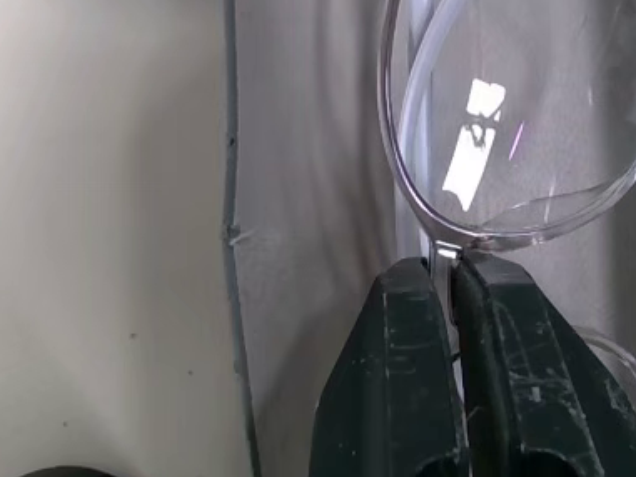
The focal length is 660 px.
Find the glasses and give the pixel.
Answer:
(524,77)

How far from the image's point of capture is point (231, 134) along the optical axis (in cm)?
9.0

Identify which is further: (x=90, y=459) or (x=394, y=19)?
(x=90, y=459)

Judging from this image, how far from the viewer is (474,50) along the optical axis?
119 millimetres

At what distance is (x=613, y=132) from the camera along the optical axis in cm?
11.5

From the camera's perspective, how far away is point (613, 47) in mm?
115

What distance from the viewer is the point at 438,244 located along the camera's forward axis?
0.115 m

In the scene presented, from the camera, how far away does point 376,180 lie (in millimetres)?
127

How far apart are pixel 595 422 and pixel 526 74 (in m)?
0.076

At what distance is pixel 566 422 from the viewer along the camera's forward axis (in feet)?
0.202

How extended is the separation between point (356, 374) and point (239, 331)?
22 millimetres

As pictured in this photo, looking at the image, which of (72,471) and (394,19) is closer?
(394,19)

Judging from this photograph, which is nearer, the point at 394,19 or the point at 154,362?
the point at 394,19

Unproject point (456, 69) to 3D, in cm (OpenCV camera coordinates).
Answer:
(2.6, -3.1, 11.9)

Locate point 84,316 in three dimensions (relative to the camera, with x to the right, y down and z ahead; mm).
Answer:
(-52, 17, 154)

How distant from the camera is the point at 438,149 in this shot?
11.9 cm

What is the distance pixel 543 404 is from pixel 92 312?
4.54 inches

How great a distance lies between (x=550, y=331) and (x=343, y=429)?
2.6 centimetres
